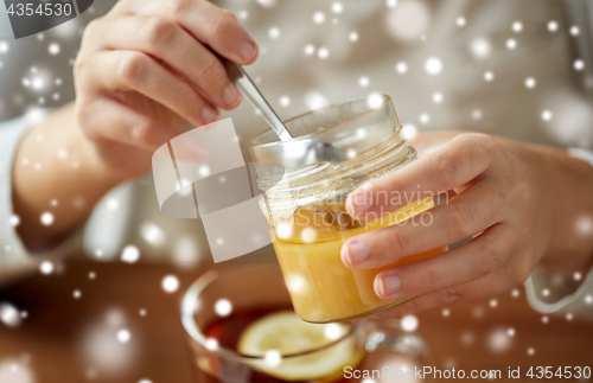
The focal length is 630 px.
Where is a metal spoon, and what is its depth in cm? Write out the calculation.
Position in the image: (278, 125)
Endpoints: (221, 59), (337, 163)
Apparent size = √((337 − 221)² + (163 − 59)²) = 156 px
Real size ≈ 6.7 cm
Distance = focal length × real size ÷ apparent size = 630 × 6.7 ÷ 156 = 27.1 cm
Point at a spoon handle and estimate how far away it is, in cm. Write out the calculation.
Position in the image: (255, 97)
Endpoints: (221, 57), (288, 139)
Apparent size = √((288 − 221)² + (139 − 57)²) = 106 px
Real size ≈ 4.7 cm
Distance = focal length × real size ÷ apparent size = 630 × 4.7 ÷ 106 = 27.9 cm
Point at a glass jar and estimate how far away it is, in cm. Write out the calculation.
Position in the image: (323, 204)
Endpoints: (320, 320), (346, 102)
Apparent size = √((346 − 320)² + (320 − 102)²) = 220 px
Real size ≈ 9.0 cm
Distance = focal length × real size ÷ apparent size = 630 × 9.0 ÷ 220 = 25.8 cm
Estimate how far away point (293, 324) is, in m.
0.31
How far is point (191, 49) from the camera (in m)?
0.28
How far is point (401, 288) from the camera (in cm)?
25.1
